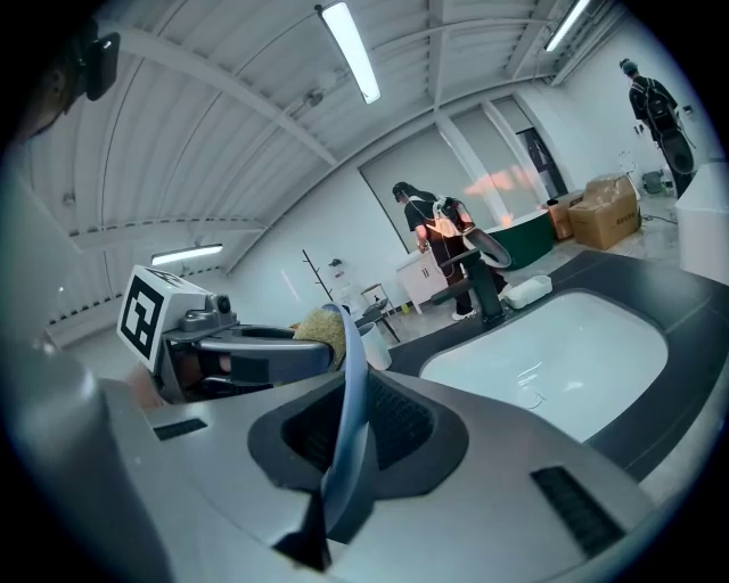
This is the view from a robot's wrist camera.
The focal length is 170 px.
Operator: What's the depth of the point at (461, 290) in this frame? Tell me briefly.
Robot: It's about 0.37 m away.
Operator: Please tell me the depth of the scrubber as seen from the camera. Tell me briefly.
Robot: It's 0.14 m away.
